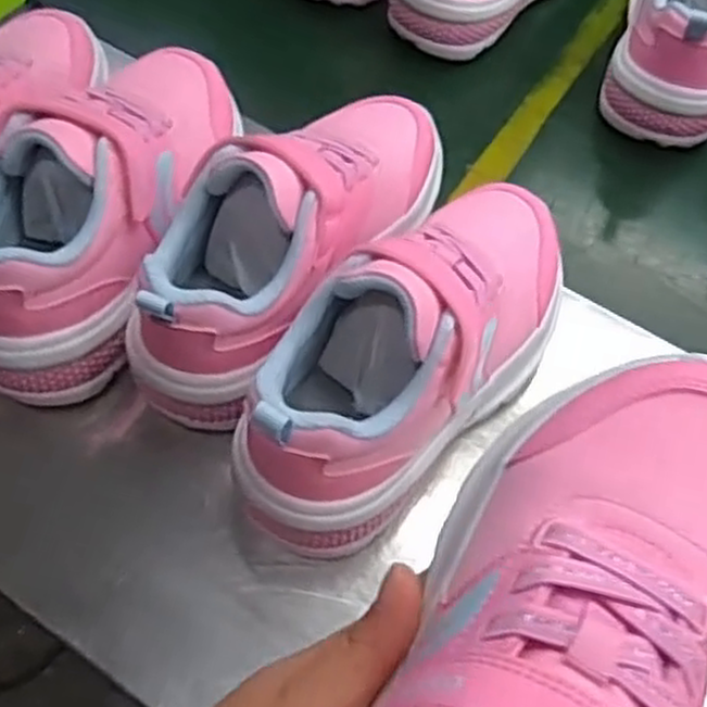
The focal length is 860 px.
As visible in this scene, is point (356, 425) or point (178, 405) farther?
point (178, 405)

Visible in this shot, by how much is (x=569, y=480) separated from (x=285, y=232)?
0.556 ft

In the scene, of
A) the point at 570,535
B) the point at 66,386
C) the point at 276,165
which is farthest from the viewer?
the point at 66,386

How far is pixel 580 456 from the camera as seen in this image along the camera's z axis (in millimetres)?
234

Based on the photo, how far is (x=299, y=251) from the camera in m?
0.35

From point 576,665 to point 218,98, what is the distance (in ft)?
1.14

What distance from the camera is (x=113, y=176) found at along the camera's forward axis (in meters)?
0.36

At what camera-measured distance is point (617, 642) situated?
197 mm

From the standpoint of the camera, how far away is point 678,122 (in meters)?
0.49

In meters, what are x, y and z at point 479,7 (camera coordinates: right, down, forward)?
(0.079, -0.217, 0.520)

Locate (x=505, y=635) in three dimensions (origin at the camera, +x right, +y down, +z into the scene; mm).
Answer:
(35, 64, 200)

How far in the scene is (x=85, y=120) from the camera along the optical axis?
363 mm

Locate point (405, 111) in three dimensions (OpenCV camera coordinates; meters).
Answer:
(0.027, -0.123, 0.427)

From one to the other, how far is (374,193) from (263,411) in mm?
144

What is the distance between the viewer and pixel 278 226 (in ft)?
1.16

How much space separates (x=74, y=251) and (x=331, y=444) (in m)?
0.14

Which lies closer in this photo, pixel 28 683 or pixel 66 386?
pixel 66 386

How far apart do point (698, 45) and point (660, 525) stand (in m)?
0.33

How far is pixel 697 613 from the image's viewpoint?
208 millimetres

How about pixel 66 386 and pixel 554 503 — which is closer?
pixel 554 503

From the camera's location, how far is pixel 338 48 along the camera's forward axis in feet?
1.92

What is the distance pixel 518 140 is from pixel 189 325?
10.87 inches

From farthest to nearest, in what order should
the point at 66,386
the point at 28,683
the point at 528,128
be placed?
1. the point at 28,683
2. the point at 528,128
3. the point at 66,386
